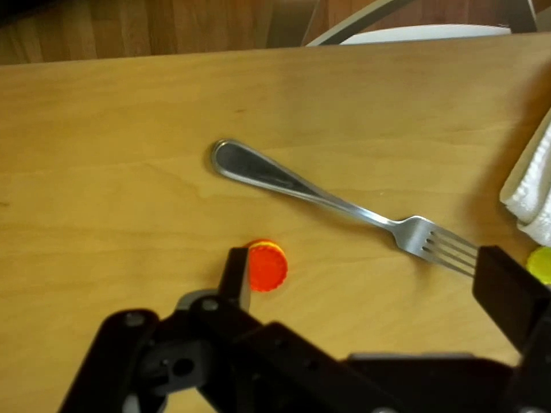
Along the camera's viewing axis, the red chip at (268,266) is 277 mm out.
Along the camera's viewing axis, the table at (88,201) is 270 mm out.
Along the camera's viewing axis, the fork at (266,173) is 275 mm out.
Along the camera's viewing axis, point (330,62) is 266 mm out.
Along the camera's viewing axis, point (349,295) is 306 mm out.
